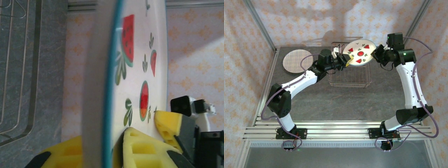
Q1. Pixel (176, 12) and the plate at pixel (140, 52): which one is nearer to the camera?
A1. the plate at pixel (140, 52)

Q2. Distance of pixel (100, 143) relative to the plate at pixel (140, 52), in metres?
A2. 0.094 m

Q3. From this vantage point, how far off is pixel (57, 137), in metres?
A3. 0.576 m

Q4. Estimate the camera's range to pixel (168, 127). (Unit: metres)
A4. 0.179 m

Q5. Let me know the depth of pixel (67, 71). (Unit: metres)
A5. 0.668 m

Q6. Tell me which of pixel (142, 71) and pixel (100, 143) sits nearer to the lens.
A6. pixel (100, 143)

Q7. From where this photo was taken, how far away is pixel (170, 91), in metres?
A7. 0.591 m

